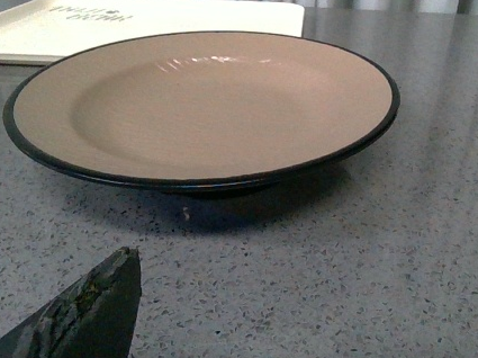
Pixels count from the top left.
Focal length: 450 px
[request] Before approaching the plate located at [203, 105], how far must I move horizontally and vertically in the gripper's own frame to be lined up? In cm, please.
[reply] You'd move 6.1 cm left and 5.6 cm down.
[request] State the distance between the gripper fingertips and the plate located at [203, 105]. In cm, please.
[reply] About 23.4 cm straight-line.
